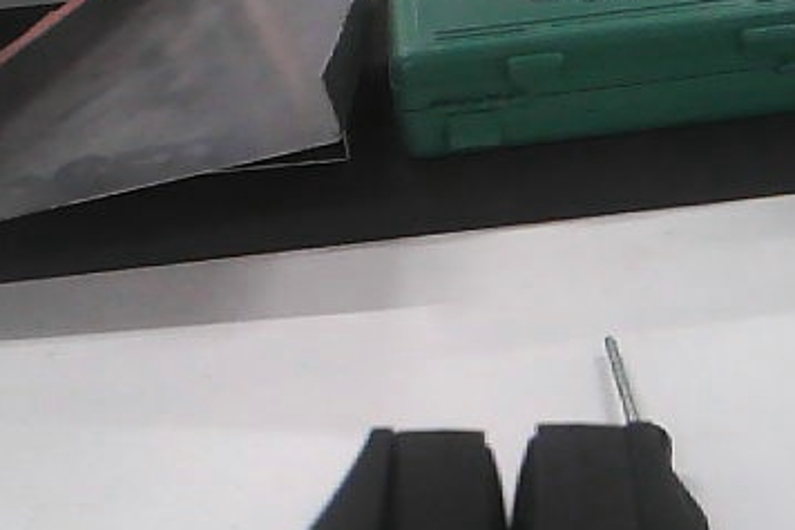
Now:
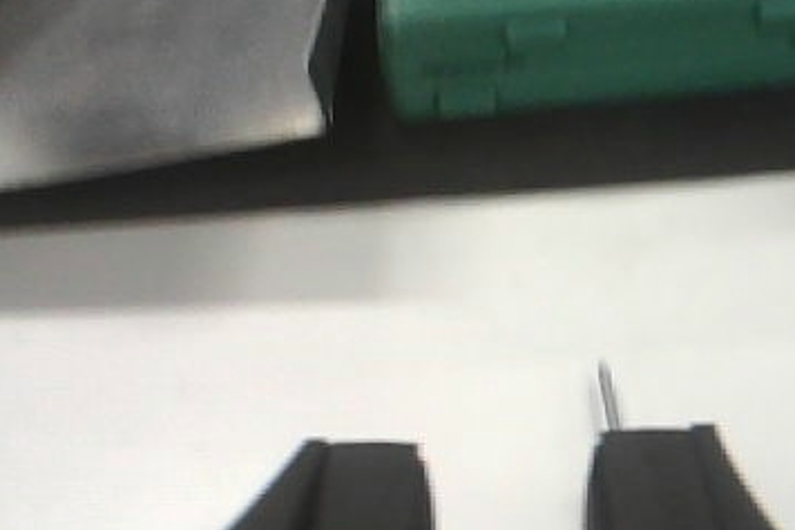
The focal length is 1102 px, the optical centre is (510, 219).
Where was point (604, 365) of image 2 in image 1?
[612, 338]
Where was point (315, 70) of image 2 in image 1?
[331, 85]
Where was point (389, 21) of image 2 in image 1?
[400, 61]
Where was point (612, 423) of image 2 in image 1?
[621, 380]
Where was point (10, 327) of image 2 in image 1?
[44, 345]
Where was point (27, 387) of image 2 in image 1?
[60, 389]
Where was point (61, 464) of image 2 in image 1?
[91, 444]
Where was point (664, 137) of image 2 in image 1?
[663, 160]
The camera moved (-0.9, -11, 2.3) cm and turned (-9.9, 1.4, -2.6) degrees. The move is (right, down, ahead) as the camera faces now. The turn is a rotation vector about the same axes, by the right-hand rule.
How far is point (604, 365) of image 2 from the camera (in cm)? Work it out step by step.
Same point in image 1: (612, 338)
Lens distortion: small
Corrected for the turn = (612, 338) rotated by (9.9, -1.4, 2.6) degrees = (583, 151)
Parallax in y = 151 - 365 = -214 px
Pixels from centre = 151 - 219 = -68 px
Depth = (focal length · move down - pixels from centre · move ahead) / parallax = (1102 · (-11) - (-68) · 2.3) / (-214) = (-12122 - (-156.4)) / (-214) = -11965.6 / (-214) = 55.9 cm
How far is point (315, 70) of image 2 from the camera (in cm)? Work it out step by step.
Same point in image 1: (331, 85)
Lens distortion: small
Corrected for the turn = (331, 85) rotated by (9.9, -1.4, 2.6) degrees = (307, -125)
Parallax in y = -125 - 70 = -195 px
Pixels from centre = -125 - 219 = -344 px
Depth = (focal length · move down - pixels from centre · move ahead) / parallax = (1102 · (-11) - (-344) · 2.3) / (-195) = (-12122 - (-791.2)) / (-195) = -11330.8 / (-195) = 58.1 cm
